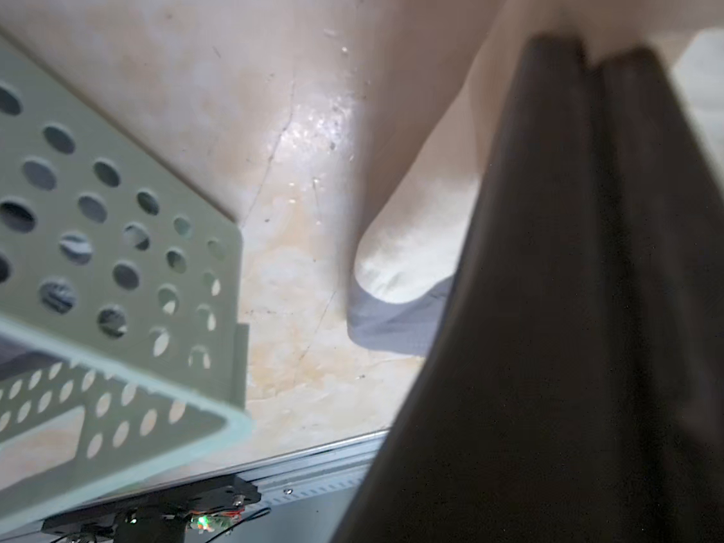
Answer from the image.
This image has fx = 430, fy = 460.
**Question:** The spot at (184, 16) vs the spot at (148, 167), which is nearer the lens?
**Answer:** spot at (184, 16)

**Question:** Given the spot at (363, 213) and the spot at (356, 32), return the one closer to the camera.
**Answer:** spot at (356, 32)

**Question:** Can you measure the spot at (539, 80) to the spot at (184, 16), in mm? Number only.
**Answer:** 113

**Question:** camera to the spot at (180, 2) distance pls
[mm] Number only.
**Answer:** 130

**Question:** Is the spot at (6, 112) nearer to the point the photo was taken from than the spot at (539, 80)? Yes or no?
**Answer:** no

